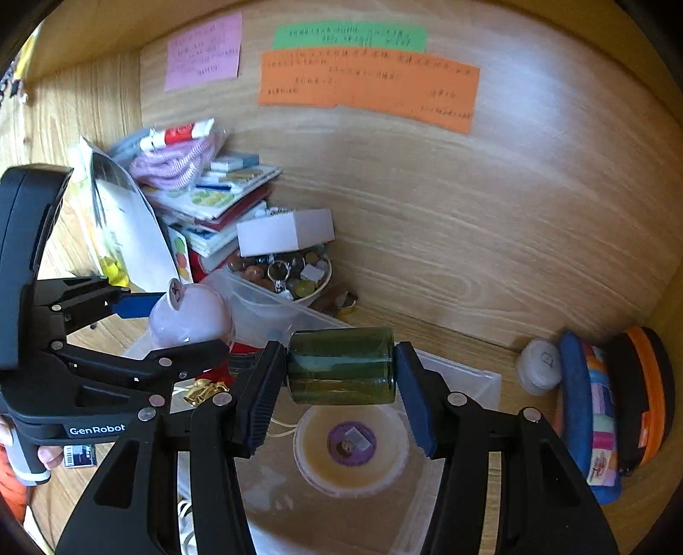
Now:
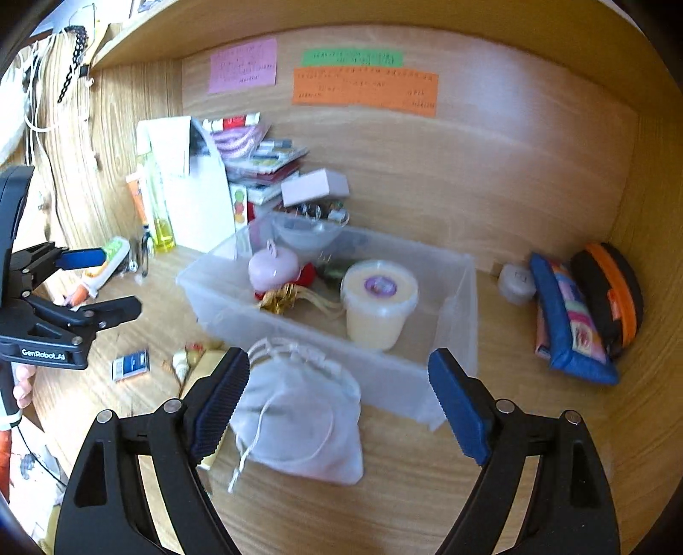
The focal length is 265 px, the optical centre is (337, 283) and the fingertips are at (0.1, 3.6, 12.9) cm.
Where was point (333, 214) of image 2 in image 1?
[308, 272]
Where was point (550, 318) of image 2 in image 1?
[571, 428]
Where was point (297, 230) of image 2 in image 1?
[253, 299]
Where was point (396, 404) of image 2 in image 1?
out of view
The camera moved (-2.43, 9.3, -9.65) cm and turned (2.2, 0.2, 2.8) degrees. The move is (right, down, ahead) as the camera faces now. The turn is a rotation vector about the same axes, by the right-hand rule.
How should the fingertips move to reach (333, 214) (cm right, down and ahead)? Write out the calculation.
Same point in image 1: (308, 272)
Lens distortion: small
With the camera's turn undone = (308, 272) rotated by (-2.2, -0.2, -2.8) degrees = (307, 284)
Shift in y = 284 - 214 = 70 px
Pixels from centre = 284 - 283 = 1 px
Depth = (focal length · move down - pixels from centre · move ahead) / shift = (265 · 9.3 - 1 · (-9.65)) / 70 = (2464.5 - (-9.65)) / 70 = 2474.15 / 70 = 35.3 cm
Right of the camera ≈ -0.5 cm
Down from the camera ≈ -9.4 cm
From the fingertips = (right, down, depth) - fingertips = (-0.5, -9.4, 35.3) - (0.1, 3.6, 12.9) = (-0.6, -13.0, 22.4) cm
Between the fingers? no
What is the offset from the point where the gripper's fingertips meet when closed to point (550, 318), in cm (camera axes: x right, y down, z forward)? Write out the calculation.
Same point in image 1: (571, 428)
Lens distortion: too large to triangulate
Depth ≈ 22.3 cm
Right of the camera ≈ 24.0 cm
Down from the camera ≈ 3.9 cm
From the fingertips = (right, down, depth) - fingertips = (24.0, 3.9, 22.3) - (0.1, 3.6, 12.9) = (23.9, 0.3, 9.4) cm
Between the fingers? no
